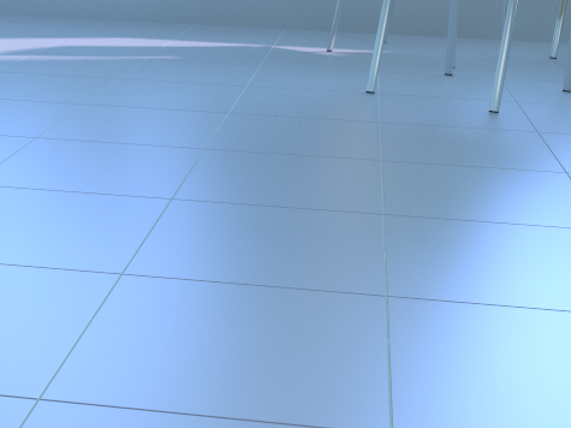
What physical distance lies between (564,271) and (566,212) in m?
0.32

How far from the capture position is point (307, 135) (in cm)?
234

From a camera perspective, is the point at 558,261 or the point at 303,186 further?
the point at 303,186

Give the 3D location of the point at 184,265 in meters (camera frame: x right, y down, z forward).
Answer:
(-0.14, 0.07, 1.47)

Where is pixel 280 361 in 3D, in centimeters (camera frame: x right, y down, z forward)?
(-1, 16, 118)

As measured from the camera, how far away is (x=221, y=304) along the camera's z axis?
1.33 m

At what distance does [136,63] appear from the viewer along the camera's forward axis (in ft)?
10.5

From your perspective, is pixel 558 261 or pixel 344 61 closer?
pixel 558 261

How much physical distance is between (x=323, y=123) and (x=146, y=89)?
560 millimetres

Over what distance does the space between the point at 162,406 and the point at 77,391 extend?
0.09m

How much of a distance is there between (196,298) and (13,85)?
1.58 meters

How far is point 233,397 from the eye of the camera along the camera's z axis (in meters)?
1.08

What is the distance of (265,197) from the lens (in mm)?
1833

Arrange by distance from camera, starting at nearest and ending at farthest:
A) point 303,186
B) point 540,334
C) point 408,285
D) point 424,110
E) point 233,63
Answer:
point 540,334 → point 408,285 → point 303,186 → point 424,110 → point 233,63

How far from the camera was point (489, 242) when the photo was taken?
5.44 feet

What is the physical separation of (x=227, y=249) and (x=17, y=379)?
52 cm

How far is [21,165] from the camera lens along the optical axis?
6.43 feet

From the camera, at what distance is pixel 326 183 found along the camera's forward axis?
1950 millimetres

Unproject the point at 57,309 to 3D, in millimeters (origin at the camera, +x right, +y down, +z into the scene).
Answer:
(-279, 116, 1284)

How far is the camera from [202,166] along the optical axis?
79.6 inches

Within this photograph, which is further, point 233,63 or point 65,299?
point 233,63

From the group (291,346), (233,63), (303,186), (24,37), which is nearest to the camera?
(291,346)

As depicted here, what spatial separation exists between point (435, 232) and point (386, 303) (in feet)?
1.11
